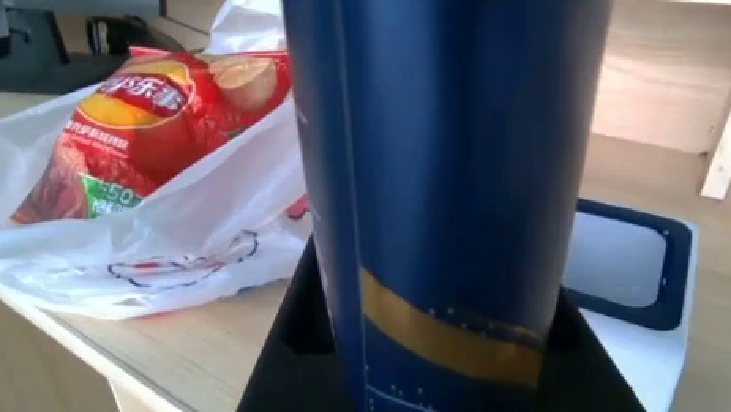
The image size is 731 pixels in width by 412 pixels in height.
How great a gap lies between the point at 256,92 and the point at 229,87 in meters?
0.017

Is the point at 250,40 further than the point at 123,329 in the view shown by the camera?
Yes

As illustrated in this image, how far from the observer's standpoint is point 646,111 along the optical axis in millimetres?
516

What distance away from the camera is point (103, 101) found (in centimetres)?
29.8

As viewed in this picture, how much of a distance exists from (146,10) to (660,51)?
0.615 m

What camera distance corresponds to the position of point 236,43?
436 millimetres

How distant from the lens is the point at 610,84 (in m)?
0.528

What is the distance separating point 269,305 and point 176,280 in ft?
0.181

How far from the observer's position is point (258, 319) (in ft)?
0.983

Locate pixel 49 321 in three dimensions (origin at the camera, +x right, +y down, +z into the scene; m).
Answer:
(-0.189, 0.069, 0.311)

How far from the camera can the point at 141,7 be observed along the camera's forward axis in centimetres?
69.0

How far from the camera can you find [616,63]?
514mm

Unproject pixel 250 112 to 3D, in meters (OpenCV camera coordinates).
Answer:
(-0.073, -0.059, 0.333)

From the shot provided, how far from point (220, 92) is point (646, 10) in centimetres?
40.0

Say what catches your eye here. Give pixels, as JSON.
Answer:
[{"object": "blue tube", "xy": [450, 171]}]

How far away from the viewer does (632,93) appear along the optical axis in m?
0.516
